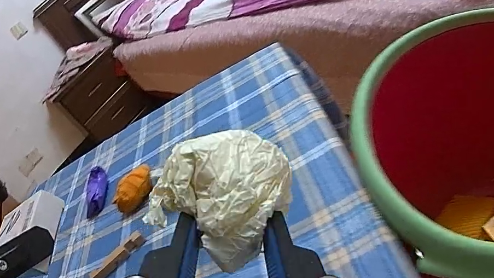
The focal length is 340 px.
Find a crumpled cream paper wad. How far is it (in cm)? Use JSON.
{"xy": [227, 188], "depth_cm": 11.6}
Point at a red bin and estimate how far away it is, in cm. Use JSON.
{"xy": [391, 106], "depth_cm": 27.1}
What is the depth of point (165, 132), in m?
0.472
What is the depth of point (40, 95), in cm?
186.8
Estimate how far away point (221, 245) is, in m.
0.117
